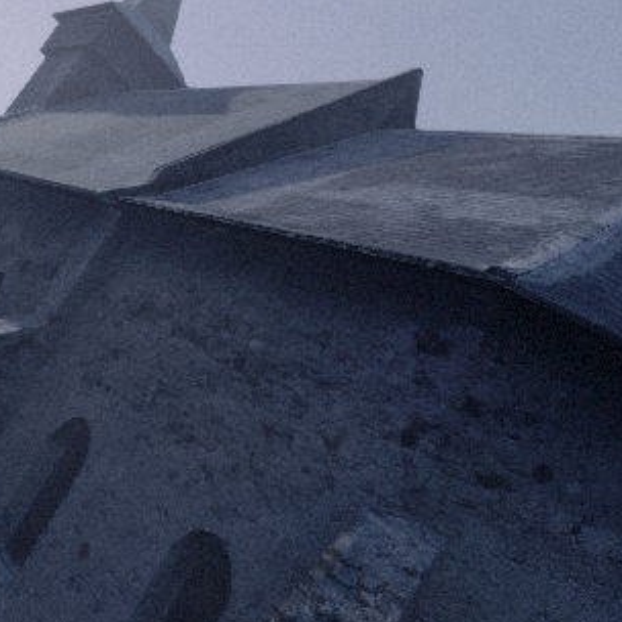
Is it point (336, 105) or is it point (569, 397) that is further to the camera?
point (336, 105)

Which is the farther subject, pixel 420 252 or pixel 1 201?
pixel 1 201

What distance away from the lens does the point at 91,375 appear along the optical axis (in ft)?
28.7

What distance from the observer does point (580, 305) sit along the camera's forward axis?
19.9ft

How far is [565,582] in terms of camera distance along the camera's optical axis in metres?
5.84

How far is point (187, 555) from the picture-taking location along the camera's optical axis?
270 inches

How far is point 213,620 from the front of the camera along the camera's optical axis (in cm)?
635

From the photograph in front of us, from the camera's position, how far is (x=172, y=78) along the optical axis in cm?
2372

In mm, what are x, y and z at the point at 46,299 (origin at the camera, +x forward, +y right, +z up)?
(9667, -4151, 176)

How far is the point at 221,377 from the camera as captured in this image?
7.52 metres

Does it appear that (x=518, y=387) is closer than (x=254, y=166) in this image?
Yes

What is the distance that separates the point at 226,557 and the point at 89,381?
338 cm

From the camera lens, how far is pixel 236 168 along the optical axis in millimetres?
11305

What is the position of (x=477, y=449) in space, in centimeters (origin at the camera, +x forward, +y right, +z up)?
(600, 134, -115)

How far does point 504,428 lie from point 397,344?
1.17 meters

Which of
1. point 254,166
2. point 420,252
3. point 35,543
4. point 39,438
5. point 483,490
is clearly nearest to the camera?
point 483,490

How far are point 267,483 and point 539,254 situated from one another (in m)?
3.36

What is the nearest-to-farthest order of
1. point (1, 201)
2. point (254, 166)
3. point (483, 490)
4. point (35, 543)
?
1. point (483, 490)
2. point (35, 543)
3. point (254, 166)
4. point (1, 201)

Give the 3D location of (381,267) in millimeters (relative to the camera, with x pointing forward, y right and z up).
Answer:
(7142, 685, 482)

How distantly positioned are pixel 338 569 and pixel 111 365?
463cm

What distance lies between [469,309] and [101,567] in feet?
15.5

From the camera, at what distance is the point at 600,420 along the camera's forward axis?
6.14m

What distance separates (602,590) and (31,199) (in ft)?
34.6
